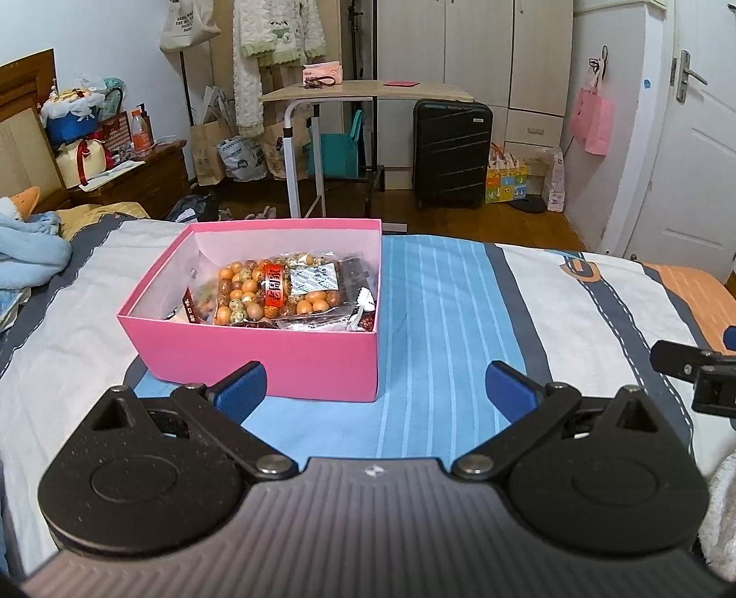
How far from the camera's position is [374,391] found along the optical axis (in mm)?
340

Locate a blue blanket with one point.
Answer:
(28, 249)

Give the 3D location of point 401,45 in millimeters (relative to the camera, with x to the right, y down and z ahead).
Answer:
(135, -1135, 1332)

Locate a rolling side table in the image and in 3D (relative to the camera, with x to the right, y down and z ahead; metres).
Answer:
(364,92), at (-0.024, -0.516, 0.818)

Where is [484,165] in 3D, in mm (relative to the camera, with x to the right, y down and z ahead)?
(528, -570, 1505)

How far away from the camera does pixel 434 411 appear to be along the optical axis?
0.342 m

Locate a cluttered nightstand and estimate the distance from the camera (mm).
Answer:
(129, 175), 847 mm

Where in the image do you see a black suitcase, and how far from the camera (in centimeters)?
(451, 152), 147.2 centimeters

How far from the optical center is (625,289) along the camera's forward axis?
0.480m

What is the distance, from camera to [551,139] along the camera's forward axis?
1.590m

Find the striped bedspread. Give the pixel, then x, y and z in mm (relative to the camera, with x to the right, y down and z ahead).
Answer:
[437,295], at (92, 13, 487)

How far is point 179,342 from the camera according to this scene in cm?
31.0

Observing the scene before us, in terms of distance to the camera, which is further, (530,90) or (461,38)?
(530,90)

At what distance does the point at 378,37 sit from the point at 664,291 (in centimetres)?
153.2

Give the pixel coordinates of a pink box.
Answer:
(258, 354)

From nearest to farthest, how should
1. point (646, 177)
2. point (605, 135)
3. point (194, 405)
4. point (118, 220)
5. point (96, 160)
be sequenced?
point (194, 405) → point (118, 220) → point (96, 160) → point (646, 177) → point (605, 135)

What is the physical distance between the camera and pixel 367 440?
12.50 inches

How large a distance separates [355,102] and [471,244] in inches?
55.18

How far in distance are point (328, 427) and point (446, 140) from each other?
141.6cm

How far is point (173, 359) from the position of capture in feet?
1.082

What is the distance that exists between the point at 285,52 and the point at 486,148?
987mm

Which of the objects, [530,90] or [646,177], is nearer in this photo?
[646,177]

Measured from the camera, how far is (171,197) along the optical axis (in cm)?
107.4
